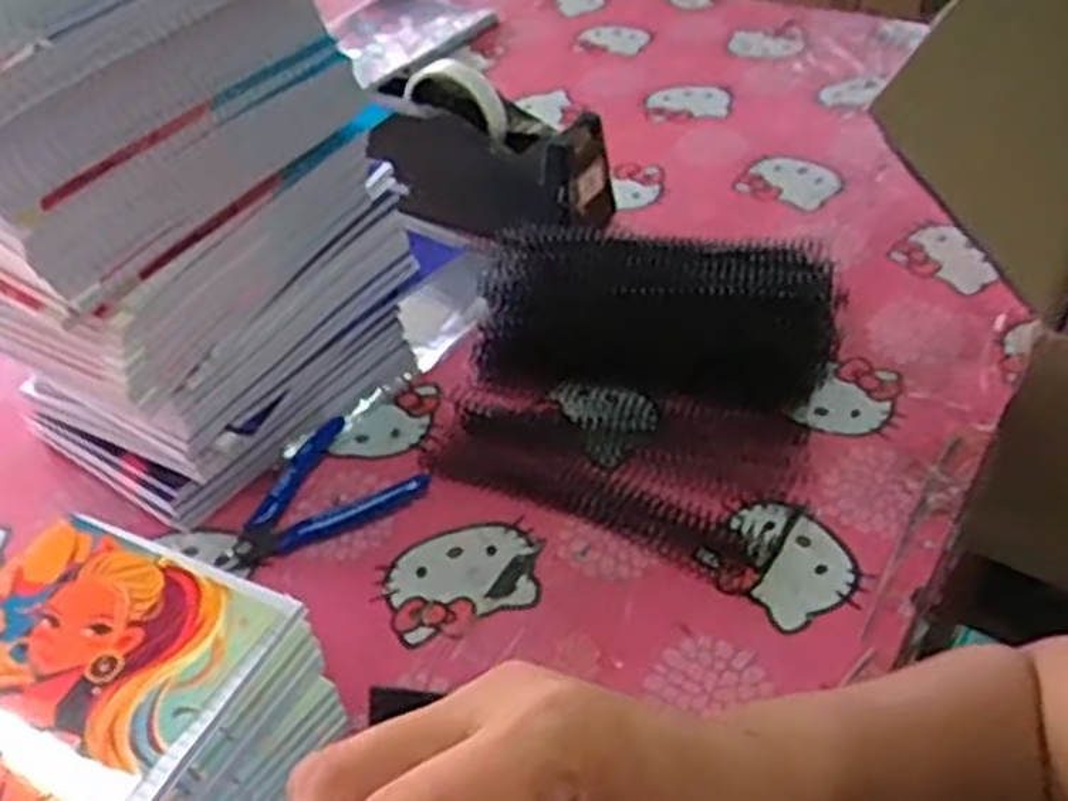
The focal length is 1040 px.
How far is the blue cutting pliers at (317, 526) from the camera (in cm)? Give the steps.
Edge pixels: (342, 417), (229, 570)
Real span across the line of sight ≈ 11.1 cm
Apparent span = sqrt((342 - 229)^2 + (570 - 417)^2) = 190 px
Distance from the camera = focal length * real span / apparent span = 1040 * 11.1 / 190 = 60.8 cm
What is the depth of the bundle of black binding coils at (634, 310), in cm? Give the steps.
Edge pixels: (486, 307), (838, 333)
Real span across the line of sight ≈ 23.5 cm
Apparent span = sqrt((838 - 486)^2 + (333 - 307)^2) = 353 px
Distance from the camera = focal length * real span / apparent span = 1040 * 23.5 / 353 = 69.2 cm
